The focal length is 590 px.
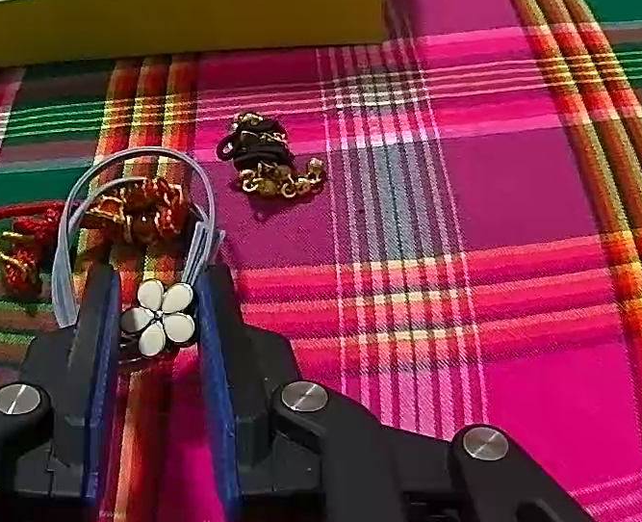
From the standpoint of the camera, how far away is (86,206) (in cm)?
14.1

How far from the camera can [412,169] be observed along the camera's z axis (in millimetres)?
163

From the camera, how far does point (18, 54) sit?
186 mm

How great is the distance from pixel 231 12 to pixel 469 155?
0.09 metres

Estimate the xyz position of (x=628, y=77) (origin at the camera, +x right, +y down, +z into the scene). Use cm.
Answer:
(10.7, -5.3, 17.4)

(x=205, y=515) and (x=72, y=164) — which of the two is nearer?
(x=205, y=515)

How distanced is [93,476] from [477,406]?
0.09 meters

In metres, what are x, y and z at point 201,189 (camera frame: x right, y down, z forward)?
(-0.033, -0.020, 0.163)

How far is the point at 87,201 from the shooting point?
14.4 cm

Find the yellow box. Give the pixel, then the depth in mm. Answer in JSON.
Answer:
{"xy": [119, 15], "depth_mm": 172}

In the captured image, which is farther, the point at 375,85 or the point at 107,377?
the point at 375,85

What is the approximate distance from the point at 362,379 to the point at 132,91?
120mm

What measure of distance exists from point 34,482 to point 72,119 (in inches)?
5.72

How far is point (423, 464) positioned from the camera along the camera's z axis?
77mm

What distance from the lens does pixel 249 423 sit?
0.08 meters

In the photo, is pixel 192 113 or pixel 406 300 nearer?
pixel 406 300

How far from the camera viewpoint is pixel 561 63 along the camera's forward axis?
178 millimetres

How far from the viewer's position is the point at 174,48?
0.610 feet
